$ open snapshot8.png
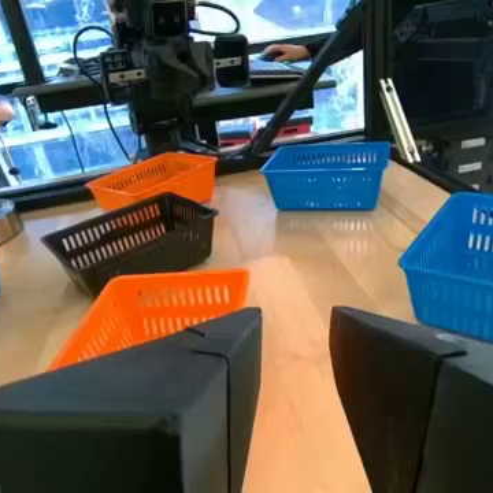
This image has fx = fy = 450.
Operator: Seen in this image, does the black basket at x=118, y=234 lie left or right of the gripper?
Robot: Left.
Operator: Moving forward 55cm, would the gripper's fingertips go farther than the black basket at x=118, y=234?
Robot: Yes.
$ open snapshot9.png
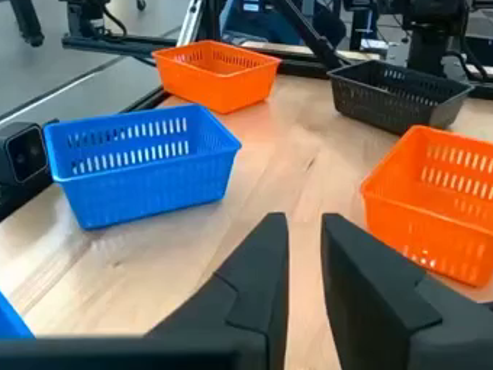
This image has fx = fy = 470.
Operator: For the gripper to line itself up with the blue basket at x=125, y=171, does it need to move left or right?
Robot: Left.
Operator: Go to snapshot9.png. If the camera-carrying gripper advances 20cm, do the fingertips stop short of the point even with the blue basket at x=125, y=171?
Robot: Yes.
